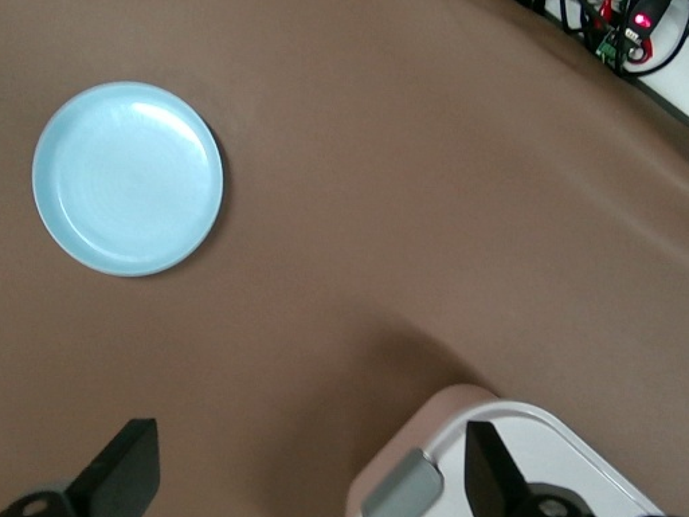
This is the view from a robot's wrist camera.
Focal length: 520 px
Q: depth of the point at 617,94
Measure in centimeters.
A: about 51.9 centimeters
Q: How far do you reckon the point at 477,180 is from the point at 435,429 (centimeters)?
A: about 25.2 centimeters
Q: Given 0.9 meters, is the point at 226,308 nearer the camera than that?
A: yes
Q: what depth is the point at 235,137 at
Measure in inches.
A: about 20.4 inches
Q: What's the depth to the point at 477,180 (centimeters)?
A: about 52.5 centimeters
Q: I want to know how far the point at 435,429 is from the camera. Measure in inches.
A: about 15.9 inches
